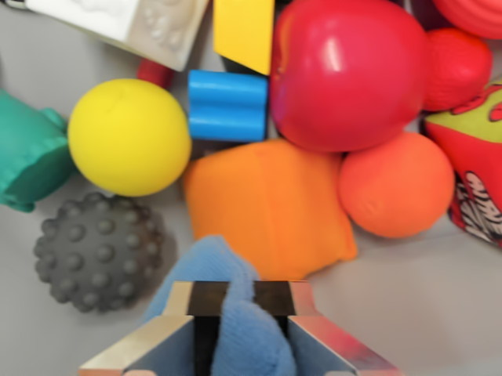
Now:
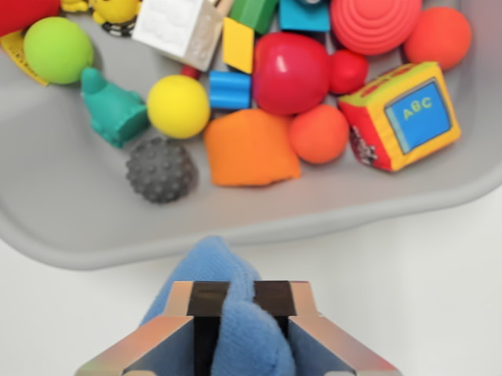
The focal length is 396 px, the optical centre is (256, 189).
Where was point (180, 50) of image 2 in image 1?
[121, 25]
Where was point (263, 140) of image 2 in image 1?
[291, 199]
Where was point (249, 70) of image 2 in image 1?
[264, 69]
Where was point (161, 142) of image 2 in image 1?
[102, 201]
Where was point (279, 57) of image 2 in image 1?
[329, 41]
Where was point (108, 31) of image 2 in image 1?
[4, 1]
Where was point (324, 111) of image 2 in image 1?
[409, 146]
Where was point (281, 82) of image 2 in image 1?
[331, 90]
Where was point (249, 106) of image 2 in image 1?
[265, 138]
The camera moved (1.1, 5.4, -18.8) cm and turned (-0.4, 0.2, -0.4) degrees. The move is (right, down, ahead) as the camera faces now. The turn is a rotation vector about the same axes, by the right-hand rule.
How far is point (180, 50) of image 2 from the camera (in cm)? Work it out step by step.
In image 1: (121, 25)
Lens distortion: small
Corrected for the turn = (121, 25) rotated by (0.4, -0.2, 0.4) degrees = (120, 21)
Parallax in x = 120 - 180 = -60 px
Pixels from centre = 120 - 256 = -136 px
Depth = (focal length * move right - pixels from centre * move ahead) / parallax = (396 * 1.1 - (-136) * (-18.8)) / (-60) = (435.6 - 2556.8) / (-60) = -2121.2 / (-60) = 35.4 cm
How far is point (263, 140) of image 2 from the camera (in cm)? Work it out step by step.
In image 1: (291, 199)
Lens distortion: small
Corrected for the turn = (291, 199) rotated by (0.4, -0.2, 0.4) degrees = (290, 196)
Parallax in y = 196 - 140 = 56 px
Pixels from centre = 196 - 189 = 7 px
Depth = (focal length * move down - pixels from centre * move ahead) / parallax = (396 * 5.4 - 7 * (-18.8)) / 56 = (2138.4 - (-131.6)) / 56 = 2270 / 56 = 40.5 cm
